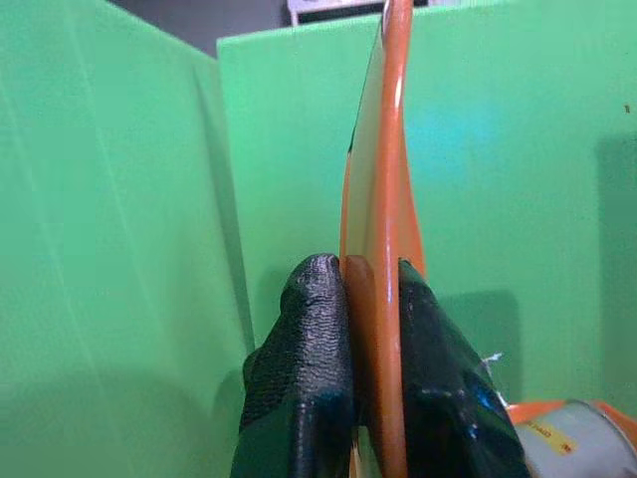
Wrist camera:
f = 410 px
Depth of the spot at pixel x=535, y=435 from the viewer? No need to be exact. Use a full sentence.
Seen from the camera, the spot at pixel x=535, y=435 lies at a depth of 0.36 metres.

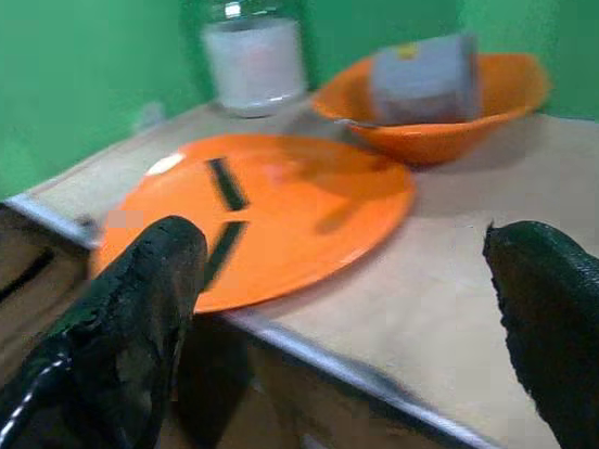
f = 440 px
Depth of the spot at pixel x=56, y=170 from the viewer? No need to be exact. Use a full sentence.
Seen from the camera, the spot at pixel x=56, y=170 lies at a depth of 0.48 metres.

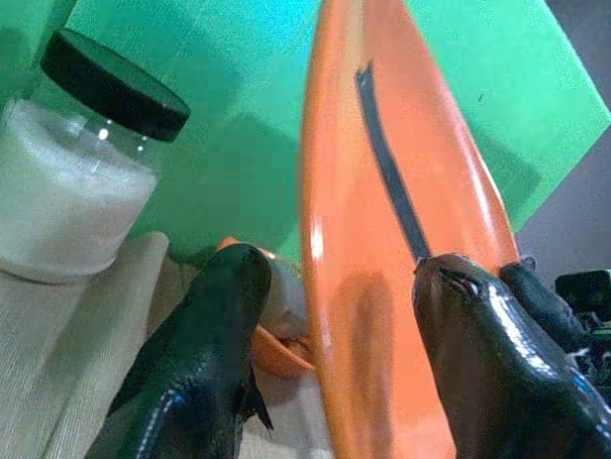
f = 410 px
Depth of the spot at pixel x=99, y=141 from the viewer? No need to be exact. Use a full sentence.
Seen from the camera, the spot at pixel x=99, y=141 lies at a depth of 0.26 metres.

